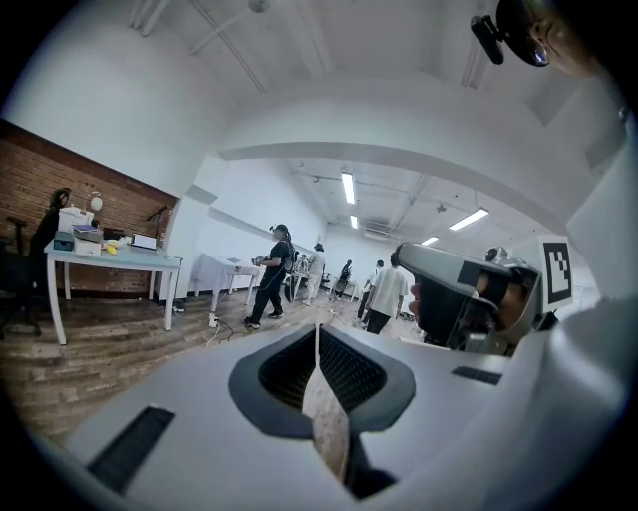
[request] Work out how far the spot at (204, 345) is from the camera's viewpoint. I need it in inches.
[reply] Close to 46.8 inches.
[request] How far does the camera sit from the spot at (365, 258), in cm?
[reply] I'd estimate 555.2 centimetres.
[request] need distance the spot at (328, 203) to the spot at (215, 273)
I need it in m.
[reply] My estimate is 4.018 metres.
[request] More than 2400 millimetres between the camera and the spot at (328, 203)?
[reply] Yes.
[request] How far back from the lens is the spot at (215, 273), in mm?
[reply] Around 1912 millimetres.
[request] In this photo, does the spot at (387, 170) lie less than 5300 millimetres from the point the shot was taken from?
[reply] Yes.
